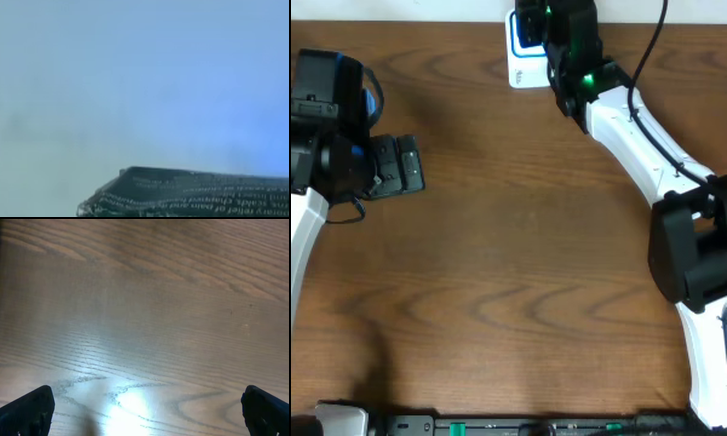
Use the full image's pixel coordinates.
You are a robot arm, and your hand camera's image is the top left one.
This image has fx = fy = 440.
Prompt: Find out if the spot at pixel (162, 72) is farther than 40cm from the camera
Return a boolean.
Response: False

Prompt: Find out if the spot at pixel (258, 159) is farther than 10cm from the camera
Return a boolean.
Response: True

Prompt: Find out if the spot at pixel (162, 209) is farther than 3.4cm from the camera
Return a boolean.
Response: True

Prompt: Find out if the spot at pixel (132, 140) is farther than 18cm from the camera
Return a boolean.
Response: True

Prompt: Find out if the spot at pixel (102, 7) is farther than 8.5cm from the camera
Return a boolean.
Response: True

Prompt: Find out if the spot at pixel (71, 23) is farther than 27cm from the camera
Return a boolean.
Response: False

